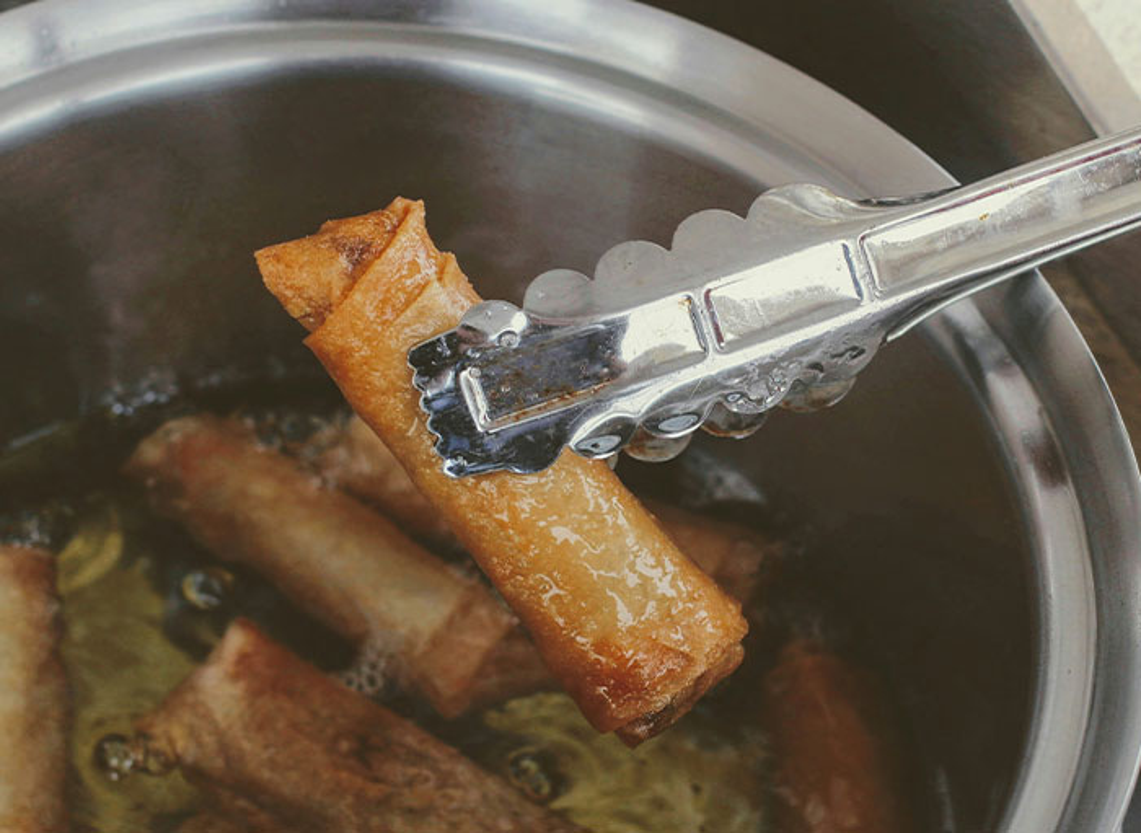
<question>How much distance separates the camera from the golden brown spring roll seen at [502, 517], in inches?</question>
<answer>12.7 in.</answer>
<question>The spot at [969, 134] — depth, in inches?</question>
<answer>16.2 in.</answer>
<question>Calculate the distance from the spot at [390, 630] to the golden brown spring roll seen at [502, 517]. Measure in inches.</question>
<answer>3.2 in.</answer>
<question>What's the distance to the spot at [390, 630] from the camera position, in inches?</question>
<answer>15.4 in.</answer>
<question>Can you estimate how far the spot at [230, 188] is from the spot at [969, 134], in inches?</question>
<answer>6.7 in.</answer>
